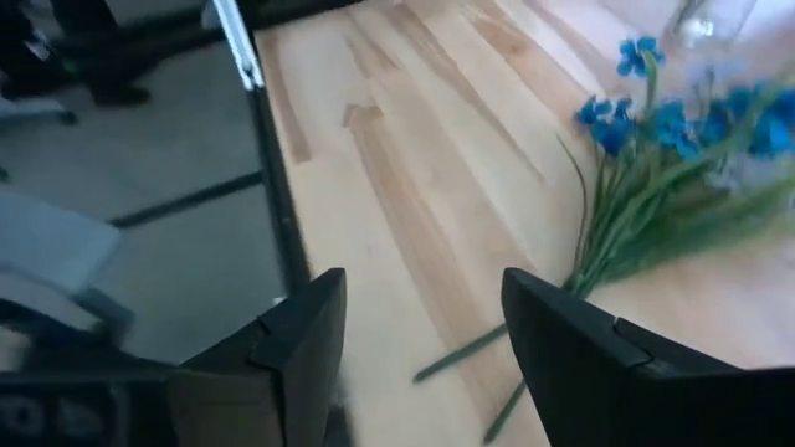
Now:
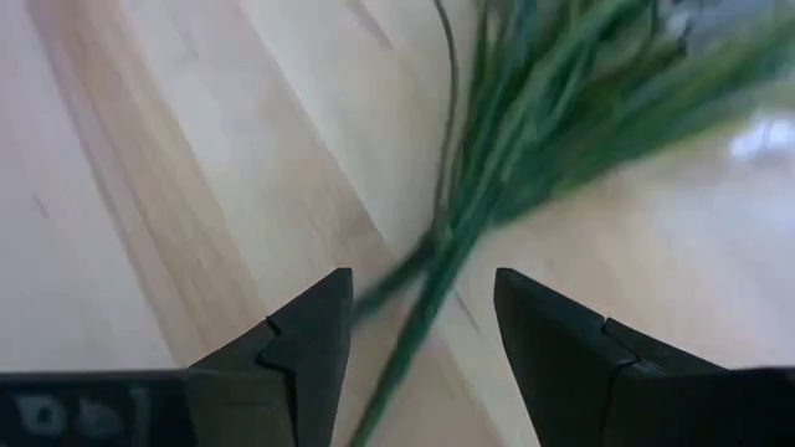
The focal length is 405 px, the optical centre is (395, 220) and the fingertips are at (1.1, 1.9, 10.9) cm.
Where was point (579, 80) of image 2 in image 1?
[656, 209]
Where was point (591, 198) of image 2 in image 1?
[671, 276]
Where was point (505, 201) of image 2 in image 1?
[611, 267]
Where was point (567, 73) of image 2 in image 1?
[649, 204]
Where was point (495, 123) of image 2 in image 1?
[606, 227]
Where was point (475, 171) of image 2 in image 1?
[595, 250]
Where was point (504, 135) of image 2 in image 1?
[612, 233]
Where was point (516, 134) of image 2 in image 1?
[618, 233]
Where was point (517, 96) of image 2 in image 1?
[619, 215]
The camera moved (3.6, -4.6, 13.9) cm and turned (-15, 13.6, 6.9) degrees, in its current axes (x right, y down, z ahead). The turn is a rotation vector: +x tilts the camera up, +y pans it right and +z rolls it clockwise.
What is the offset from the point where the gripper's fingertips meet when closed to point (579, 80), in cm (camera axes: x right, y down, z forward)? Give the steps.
Match in image 1: (656, 209)
Lens distortion: too large to triangulate
Estimated depth ≈ 15.4 cm
Right of the camera = (x - centre x) * depth / focal length = (579 - 395) * 15.4 / 405 = 7.0 cm
Down from the camera = (y - centre y) * depth / focal length = (80 - 220) * 15.4 / 405 = -5.3 cm
From the fingertips = (right, down, depth) - fingertips = (7.0, -5.3, 15.4) - (1.1, 1.9, 10.9) = (5.9, -7.2, 4.5) cm
Is that point where the fingertips would close? no
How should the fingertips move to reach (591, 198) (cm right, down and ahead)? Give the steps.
Match in image 1: (671, 276)
Lens distortion: small
Corrected for the turn = (671, 276) rotated by (15, -13.6, -6.9) degrees = (547, 144)
Parallax in y = 144 - 198 = -54 px
Pixels from centre = 144 - 220 = -76 px
Depth = (focal length * move down - pixels from centre * move ahead) / parallax = (405 * (-4.6) - (-76) * 13.9) / (-54) = (-1863 - (-1056.4)) / (-54) = -806.6 / (-54) = 14.9 cm
Right of the camera = (x - centre x) * depth / focal length = (591 - 395) * 14.9 / 405 = 7.2 cm
Down from the camera = (y - centre y) * depth / focal length = (198 - 220) * 14.9 / 405 = -0.8 cm
From the fingertips = (right, down, depth) - fingertips = (7.2, -0.8, 14.9) - (1.1, 1.9, 10.9) = (6.1, -2.7, 4.0) cm
Is that point where the fingertips would close? no
